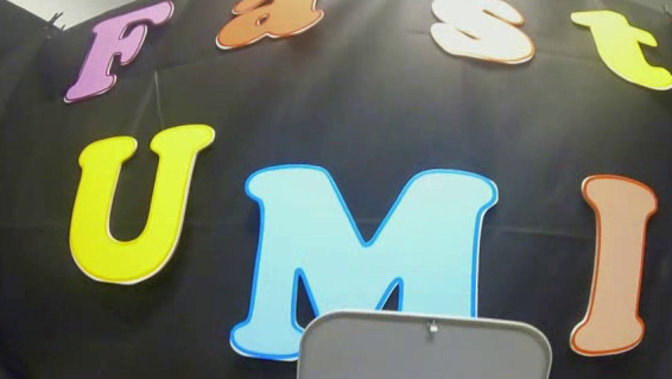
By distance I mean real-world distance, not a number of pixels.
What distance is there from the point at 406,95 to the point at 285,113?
0.601 ft

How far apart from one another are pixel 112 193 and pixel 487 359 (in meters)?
0.634

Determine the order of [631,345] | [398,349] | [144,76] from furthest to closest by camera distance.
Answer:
[144,76], [631,345], [398,349]

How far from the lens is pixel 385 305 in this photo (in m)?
0.436

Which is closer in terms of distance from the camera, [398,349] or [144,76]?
[398,349]

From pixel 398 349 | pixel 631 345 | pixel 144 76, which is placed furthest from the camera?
pixel 144 76

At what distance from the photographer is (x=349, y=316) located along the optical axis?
24.1 centimetres

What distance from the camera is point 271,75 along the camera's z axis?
24.36 inches

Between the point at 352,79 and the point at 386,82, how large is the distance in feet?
0.177

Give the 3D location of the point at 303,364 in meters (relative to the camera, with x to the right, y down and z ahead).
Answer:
(-0.025, 0.140, 0.242)

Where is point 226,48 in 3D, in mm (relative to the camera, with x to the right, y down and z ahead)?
(-206, -324, 672)

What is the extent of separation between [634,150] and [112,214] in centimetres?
86.5

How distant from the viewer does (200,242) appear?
20.80 inches

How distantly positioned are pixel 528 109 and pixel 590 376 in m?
0.458

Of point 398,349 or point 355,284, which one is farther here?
point 355,284

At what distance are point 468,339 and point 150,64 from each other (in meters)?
0.802

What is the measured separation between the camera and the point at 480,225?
0.459 meters

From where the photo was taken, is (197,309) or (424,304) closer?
(424,304)

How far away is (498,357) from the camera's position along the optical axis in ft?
0.728

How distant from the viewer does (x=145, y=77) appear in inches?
27.09

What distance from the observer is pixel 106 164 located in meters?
0.614

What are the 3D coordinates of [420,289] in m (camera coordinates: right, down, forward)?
(0.104, 0.135, 0.436)

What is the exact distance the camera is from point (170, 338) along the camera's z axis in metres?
0.498
